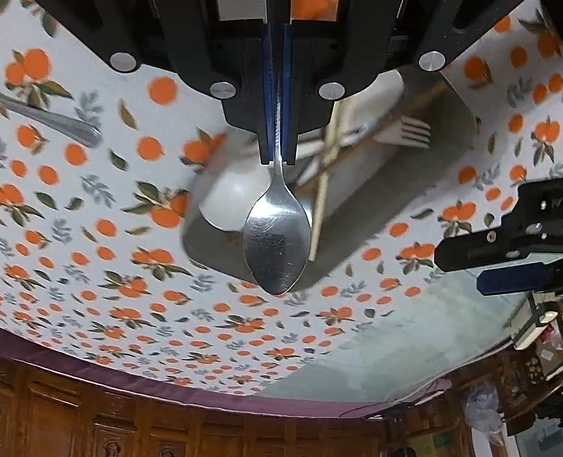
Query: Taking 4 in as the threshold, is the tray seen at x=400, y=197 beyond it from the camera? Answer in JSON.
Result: {"answer": true}
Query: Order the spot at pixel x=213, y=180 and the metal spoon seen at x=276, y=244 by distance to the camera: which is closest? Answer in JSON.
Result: {"answer": "metal spoon seen at x=276, y=244"}
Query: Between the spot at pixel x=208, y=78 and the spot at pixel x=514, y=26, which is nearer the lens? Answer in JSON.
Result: {"answer": "spot at pixel x=208, y=78"}
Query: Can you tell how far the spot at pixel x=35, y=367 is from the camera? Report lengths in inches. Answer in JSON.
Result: {"answer_in": 32.1}
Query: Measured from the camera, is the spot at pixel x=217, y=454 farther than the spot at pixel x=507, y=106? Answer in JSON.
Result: {"answer": true}
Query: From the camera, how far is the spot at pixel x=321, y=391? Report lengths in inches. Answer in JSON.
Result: {"answer_in": 27.3}
